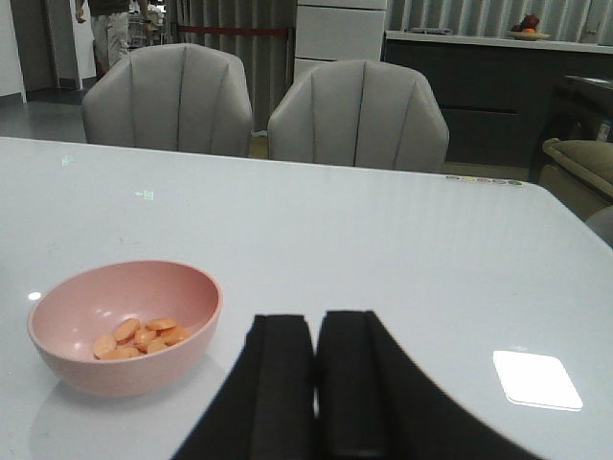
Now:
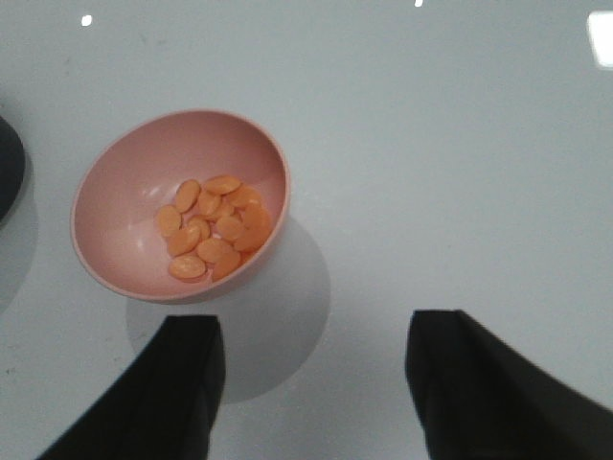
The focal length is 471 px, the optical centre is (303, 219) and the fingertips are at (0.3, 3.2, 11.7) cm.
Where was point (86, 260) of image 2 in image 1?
[34, 335]
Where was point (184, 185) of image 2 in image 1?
[126, 322]
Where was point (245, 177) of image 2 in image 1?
[181, 320]
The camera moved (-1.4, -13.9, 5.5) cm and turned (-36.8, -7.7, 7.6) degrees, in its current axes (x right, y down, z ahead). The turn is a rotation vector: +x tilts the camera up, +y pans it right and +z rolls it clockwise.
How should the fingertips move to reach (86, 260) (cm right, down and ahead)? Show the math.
Same point in image 1: (34, 335)
Lens distortion: small
With the camera's turn undone = (34, 335) rotated by (36.8, 7.7, -7.6) degrees = (103, 54)
Shift in y = 54 - 260 = -206 px
Pixels from centre = 54 - 219 = -165 px
Depth = (focal length × move down - pixels from centre × move ahead) / shift = (471 × (-13.9) - (-165) × 5.5) / (-206) = (-6546.9 - (-907.5)) / (-206) = -5639.4 / (-206) = 27.4 cm
Right of the camera = (x - centre x) × depth / focal length = (86 - 303) × 27.4 / 471 = -12.6 cm
Down from the camera = (y - centre y) × depth / focal length = (260 - 219) × 27.4 / 471 = 2.4 cm
Offset = (right, down, depth) - fingertips = (-12.6, 2.4, 27.4) - (0.3, 3.2, 11.7) = (-12.9, -0.8, 15.7) cm
Would the fingertips close on that exact spot? no
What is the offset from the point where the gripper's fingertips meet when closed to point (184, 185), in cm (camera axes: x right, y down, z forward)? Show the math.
Same point in image 1: (126, 322)
Lens distortion: small
With the camera's turn undone = (126, 322) rotated by (36.8, 7.7, -7.6) degrees = (183, 27)
Shift in y = 27 - 185 = -158 px
Pixels from centre = 27 - 219 = -192 px
Depth = (focal length × move down - pixels from centre × move ahead) / shift = (471 × (-13.9) - (-192) × 5.5) / (-158) = (-6546.9 - (-1056)) / (-158) = -5490.9 / (-158) = 34.8 cm
Right of the camera = (x - centre x) × depth / focal length = (184 - 303) × 34.8 / 471 = -8.8 cm
Down from the camera = (y - centre y) × depth / focal length = (185 - 219) × 34.8 / 471 = -2.5 cm
Offset = (right, down, depth) - fingertips = (-8.8, -2.5, 34.8) - (0.3, 3.2, 11.7) = (-9.1, -5.7, 23.1) cm
Would the fingertips close on that exact spot? no
